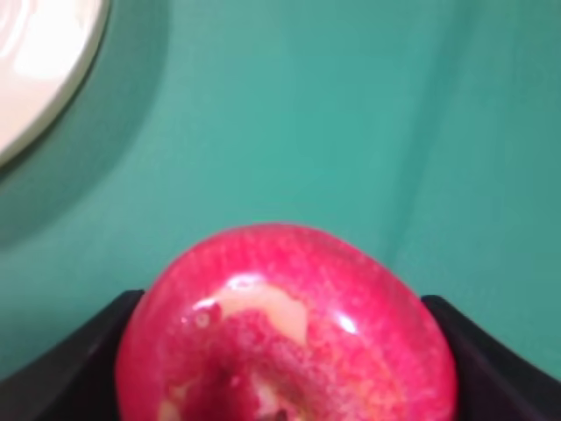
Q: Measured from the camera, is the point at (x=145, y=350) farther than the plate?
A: No.
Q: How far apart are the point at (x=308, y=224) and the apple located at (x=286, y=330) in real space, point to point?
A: About 8.2 centimetres.
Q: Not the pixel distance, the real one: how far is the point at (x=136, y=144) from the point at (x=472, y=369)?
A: About 13.4 centimetres.
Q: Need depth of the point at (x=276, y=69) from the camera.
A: About 16.8 centimetres.
